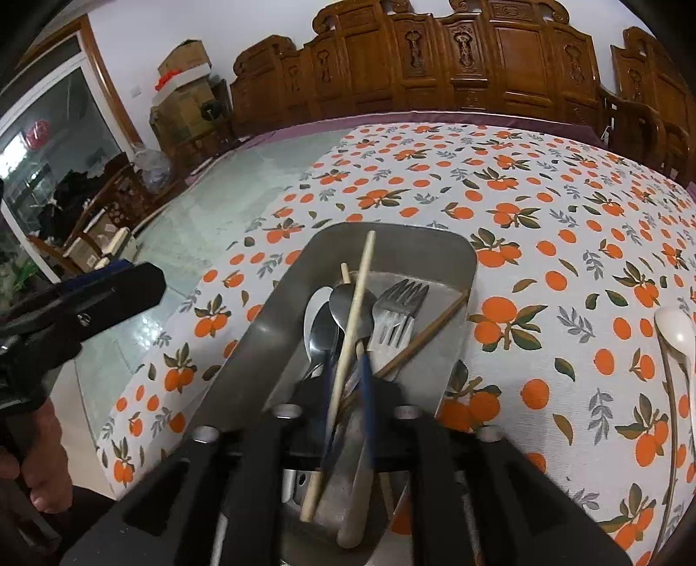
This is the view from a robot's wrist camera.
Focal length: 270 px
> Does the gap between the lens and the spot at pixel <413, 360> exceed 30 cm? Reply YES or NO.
NO.
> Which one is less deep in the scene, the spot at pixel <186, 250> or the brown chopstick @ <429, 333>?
The brown chopstick @ <429, 333>.
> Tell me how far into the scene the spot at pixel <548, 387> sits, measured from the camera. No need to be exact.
13 cm.
